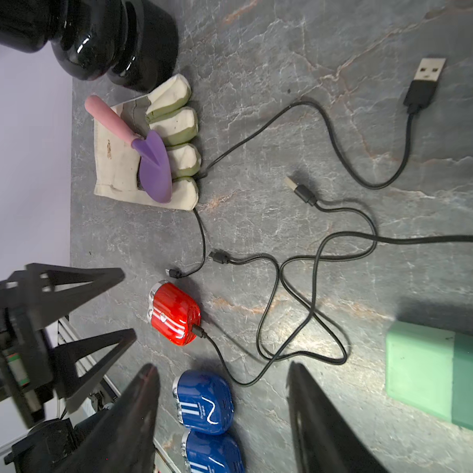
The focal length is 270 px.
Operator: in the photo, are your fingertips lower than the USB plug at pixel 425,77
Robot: Yes.
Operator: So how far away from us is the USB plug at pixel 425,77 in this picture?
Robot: 162 millimetres.
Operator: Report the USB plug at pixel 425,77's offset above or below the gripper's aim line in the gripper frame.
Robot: Up by 94 millimetres.
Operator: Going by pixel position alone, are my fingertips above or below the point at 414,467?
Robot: Above.
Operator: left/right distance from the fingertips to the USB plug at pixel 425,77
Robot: Right by 124 millimetres.
